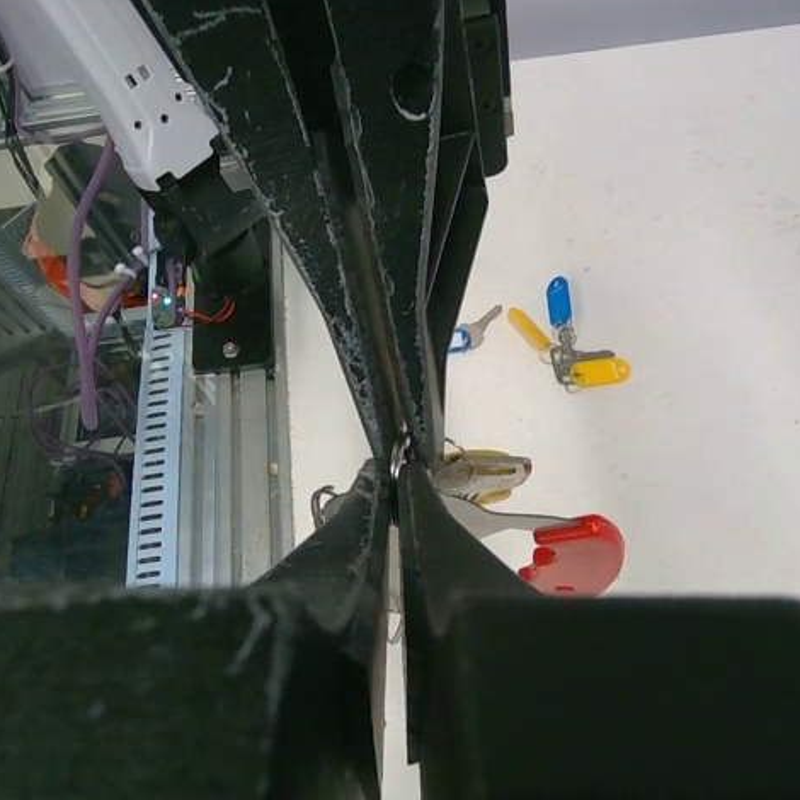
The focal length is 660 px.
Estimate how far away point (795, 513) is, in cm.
47.9
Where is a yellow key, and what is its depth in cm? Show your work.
Position in the image: (526, 327)
Edges: (510, 309), (547, 350)
Size in the image = √((547 − 510)² + (350 − 309)²) = 55 px
True size ≈ 4.8 cm
Distance = focal length × true size / size in the image = 660 × 4.8 / 55 = 57.6 cm
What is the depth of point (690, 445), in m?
0.508
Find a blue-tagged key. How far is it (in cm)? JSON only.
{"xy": [560, 310], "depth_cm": 55.6}
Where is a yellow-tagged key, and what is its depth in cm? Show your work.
Position in the image: (610, 370)
Edges: (573, 376), (630, 368)
Size in the image = √((630 − 573)² + (376 − 368)²) = 58 px
True size ≈ 4.7 cm
Distance = focal length × true size / size in the image = 660 × 4.7 / 58 = 53.5 cm
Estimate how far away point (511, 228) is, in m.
0.613
